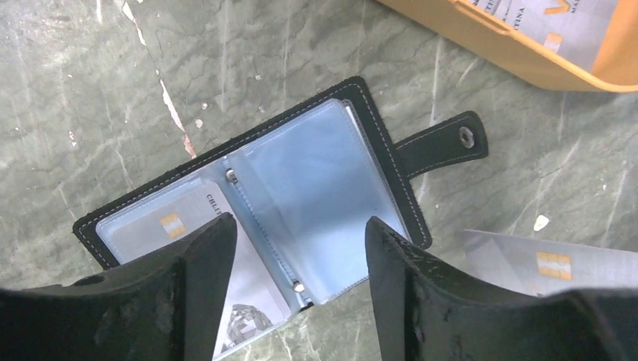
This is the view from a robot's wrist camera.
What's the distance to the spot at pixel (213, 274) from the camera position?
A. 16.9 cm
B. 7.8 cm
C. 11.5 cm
C
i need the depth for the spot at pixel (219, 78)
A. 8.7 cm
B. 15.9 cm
B
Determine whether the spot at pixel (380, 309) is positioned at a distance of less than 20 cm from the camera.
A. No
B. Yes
B
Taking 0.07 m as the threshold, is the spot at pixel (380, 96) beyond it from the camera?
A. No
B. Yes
B
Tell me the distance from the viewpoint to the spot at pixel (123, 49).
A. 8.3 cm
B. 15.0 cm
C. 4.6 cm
B
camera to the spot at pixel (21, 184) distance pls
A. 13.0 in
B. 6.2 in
B
